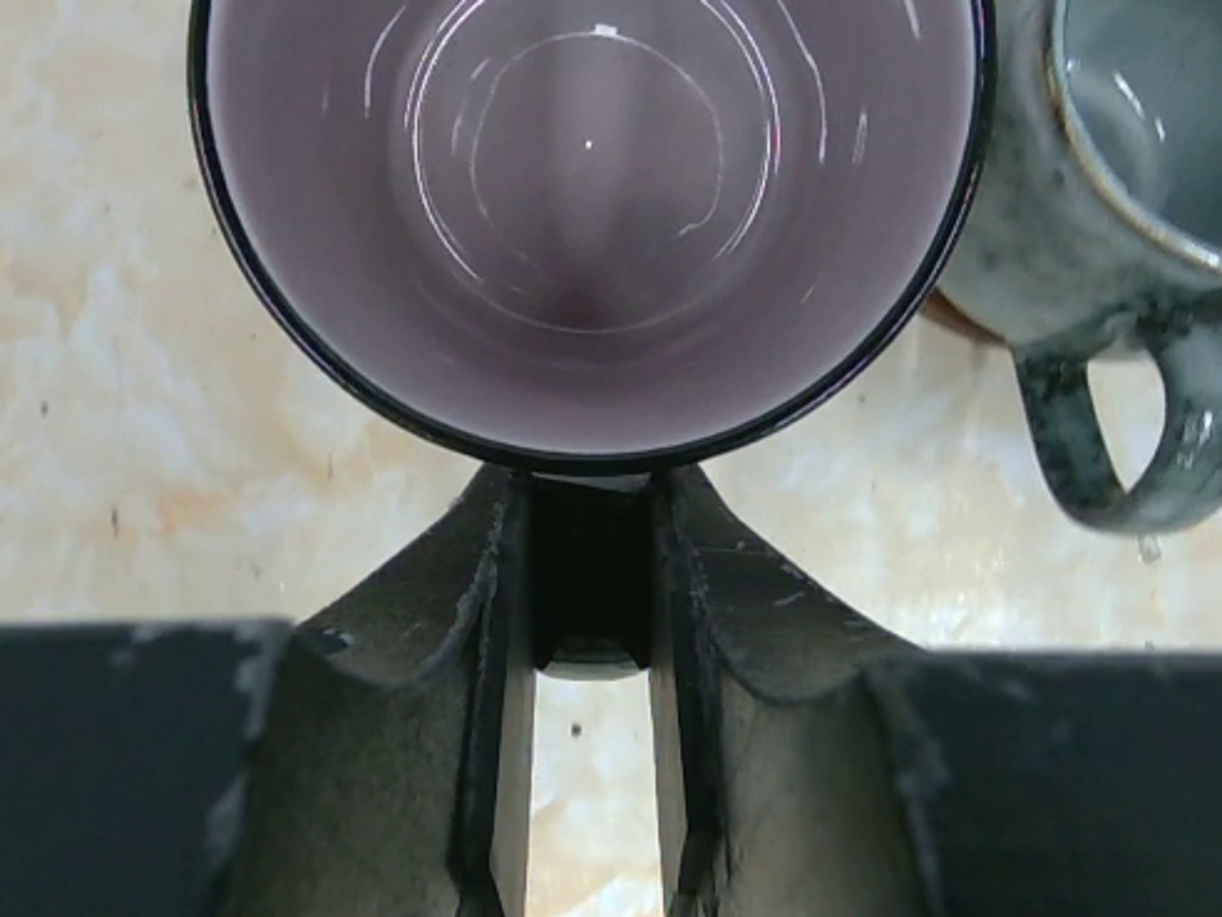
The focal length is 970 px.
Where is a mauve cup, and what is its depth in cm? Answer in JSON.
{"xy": [592, 48], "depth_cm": 15.4}
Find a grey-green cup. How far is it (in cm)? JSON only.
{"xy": [1138, 145], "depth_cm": 24.1}
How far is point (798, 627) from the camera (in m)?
0.077
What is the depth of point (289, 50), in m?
0.123
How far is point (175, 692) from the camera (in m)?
0.033
